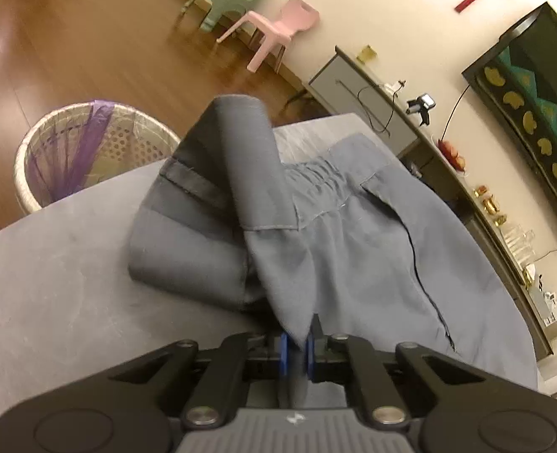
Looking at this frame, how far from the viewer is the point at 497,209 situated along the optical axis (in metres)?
1.50

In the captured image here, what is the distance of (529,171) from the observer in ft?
4.43

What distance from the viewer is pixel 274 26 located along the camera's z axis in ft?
5.11

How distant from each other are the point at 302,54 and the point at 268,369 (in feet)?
6.54

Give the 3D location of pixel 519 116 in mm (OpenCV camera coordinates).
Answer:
(1244, -608, 1214)

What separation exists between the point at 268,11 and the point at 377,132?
1.13 meters

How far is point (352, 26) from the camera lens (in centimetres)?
153.4

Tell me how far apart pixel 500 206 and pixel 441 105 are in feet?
2.24

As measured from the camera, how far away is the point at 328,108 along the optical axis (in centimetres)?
150.3

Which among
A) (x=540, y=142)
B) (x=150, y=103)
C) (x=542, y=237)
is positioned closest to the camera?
(x=150, y=103)

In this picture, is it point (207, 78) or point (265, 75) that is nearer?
point (207, 78)

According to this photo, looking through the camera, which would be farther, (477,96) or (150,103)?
(477,96)

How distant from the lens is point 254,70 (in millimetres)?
1595

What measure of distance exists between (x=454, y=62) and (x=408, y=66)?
0.872ft

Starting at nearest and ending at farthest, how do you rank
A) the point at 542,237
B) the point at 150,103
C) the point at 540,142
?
the point at 150,103 → the point at 540,142 → the point at 542,237

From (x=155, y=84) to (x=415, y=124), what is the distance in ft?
3.80

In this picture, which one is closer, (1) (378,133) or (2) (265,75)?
(1) (378,133)

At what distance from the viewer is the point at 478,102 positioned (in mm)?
1377

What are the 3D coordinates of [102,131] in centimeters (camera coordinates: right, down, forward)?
(-28.2, -15.5, 43.1)

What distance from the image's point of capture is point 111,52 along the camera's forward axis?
0.97 meters

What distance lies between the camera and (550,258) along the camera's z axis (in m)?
1.42

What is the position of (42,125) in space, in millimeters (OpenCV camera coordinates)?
(-321, -142, 321)

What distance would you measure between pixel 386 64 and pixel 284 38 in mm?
597
